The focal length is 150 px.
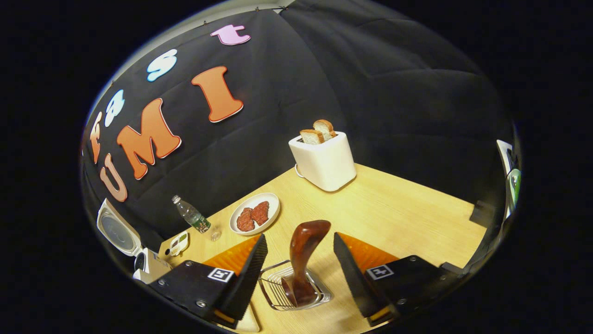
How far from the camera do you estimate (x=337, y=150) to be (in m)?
0.35

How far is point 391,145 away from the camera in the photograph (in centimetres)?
59.6

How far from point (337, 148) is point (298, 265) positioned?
30.6 centimetres

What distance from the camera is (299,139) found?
479 mm

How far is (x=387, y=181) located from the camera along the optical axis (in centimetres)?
34.7

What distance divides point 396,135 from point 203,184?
91.8 cm

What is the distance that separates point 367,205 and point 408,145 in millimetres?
446

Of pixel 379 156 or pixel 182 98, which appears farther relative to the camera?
pixel 379 156

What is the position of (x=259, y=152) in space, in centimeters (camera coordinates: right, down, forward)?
(-17.5, -9.4, 65.7)

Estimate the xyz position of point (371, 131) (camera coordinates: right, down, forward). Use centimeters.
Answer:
(36.1, -22.0, 64.2)

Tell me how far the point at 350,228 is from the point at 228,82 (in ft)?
2.42

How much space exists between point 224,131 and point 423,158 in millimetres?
883

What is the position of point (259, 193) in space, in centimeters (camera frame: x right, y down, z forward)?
(-16.1, 10.9, 61.0)

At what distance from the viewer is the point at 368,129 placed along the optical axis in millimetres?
652

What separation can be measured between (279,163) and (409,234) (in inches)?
24.56

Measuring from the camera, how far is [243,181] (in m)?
0.67

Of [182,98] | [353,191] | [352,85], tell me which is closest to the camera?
[353,191]

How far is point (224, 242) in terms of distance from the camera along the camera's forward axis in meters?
0.39

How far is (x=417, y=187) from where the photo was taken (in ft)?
0.90

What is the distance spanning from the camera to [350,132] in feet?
2.47

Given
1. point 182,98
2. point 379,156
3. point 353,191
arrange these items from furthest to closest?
point 379,156 → point 182,98 → point 353,191

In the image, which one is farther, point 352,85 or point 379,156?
point 379,156

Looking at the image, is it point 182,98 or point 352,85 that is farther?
point 352,85
